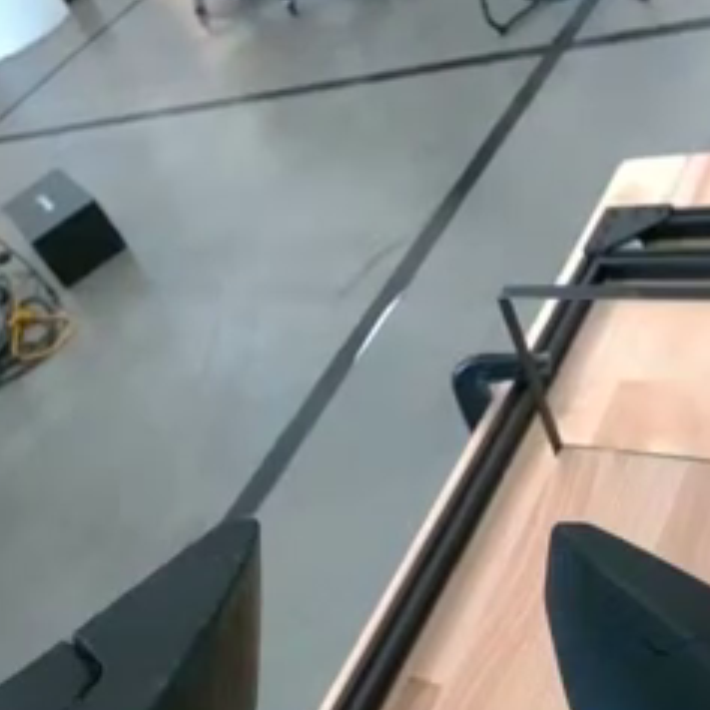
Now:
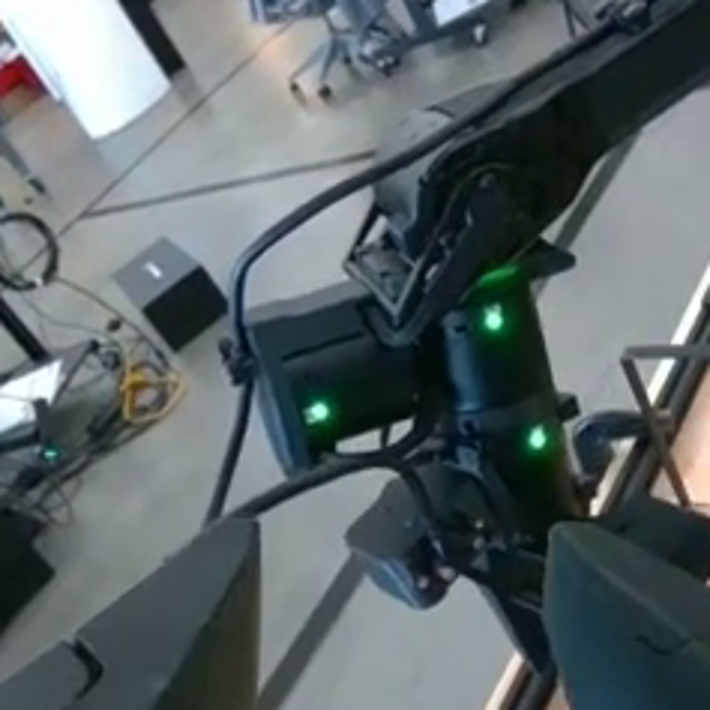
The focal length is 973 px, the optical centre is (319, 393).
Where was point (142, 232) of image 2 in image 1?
[35, 163]
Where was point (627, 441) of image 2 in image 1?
[505, 384]
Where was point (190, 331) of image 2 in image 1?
[82, 267]
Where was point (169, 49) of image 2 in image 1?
out of view
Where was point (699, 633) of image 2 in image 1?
on the gripper
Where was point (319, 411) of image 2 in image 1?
moved
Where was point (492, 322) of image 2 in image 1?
moved
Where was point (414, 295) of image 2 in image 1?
moved
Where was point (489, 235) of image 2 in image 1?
moved
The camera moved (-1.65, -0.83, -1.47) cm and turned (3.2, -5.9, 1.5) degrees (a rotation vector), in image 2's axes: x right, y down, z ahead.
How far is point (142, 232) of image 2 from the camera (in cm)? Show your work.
Match in image 1: (35, 163)
Lens distortion: small
Corrected for the turn = (35, 163) rotated by (-3.2, 5.9, -1.5) degrees = (138, 230)
Disparity in x = 138 - 142 = -4 px, too small to triangulate
Depth by eye ≈ 448.1 cm
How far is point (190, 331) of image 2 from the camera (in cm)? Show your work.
Match in image 1: (82, 267)
Lens distortion: small
Corrected for the turn = (82, 267) rotated by (-3.2, 5.9, -1.5) degrees = (184, 329)
Disparity in x = 184 - 190 = -6 px, too small to triangulate
Depth by eye ≈ 349.4 cm
